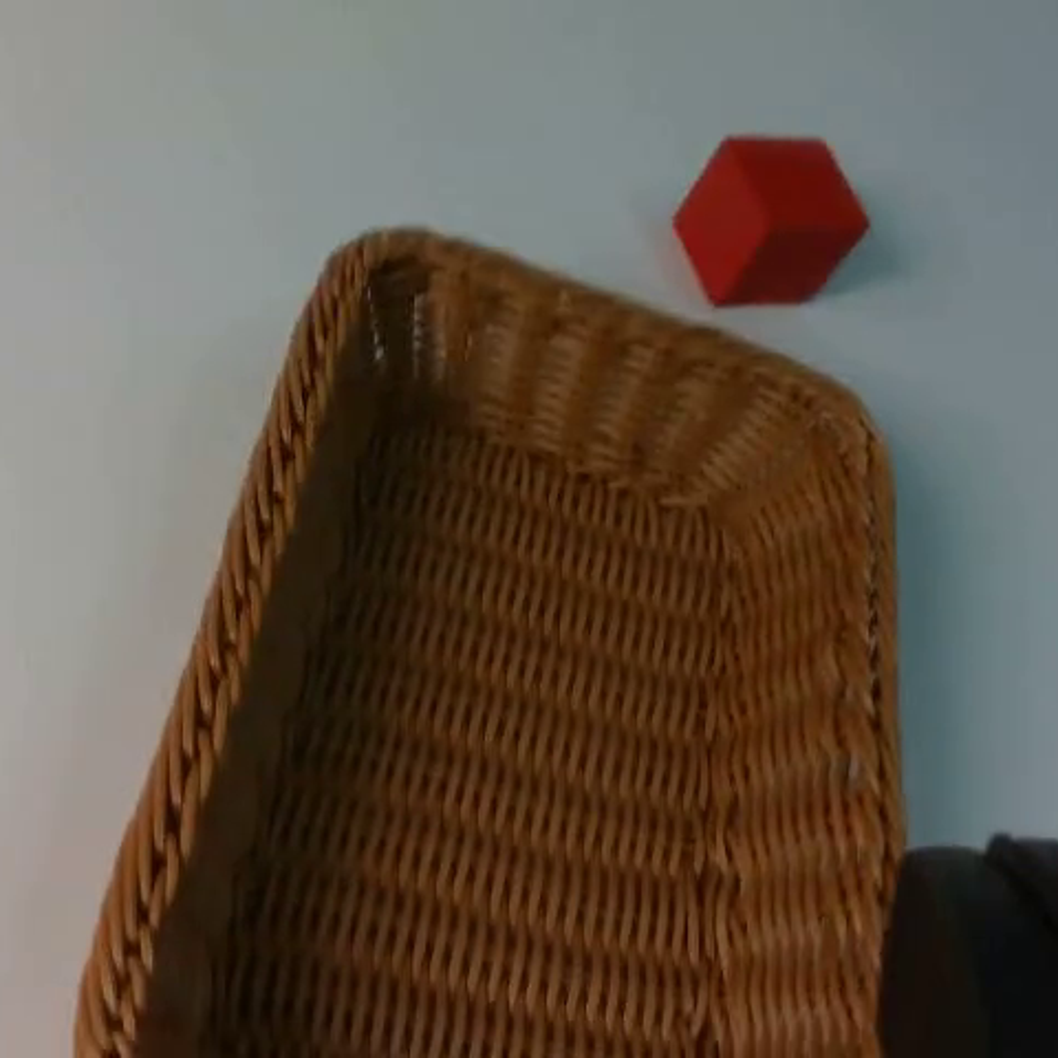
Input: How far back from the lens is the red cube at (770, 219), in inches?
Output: 20
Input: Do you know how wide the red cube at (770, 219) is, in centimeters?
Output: 7
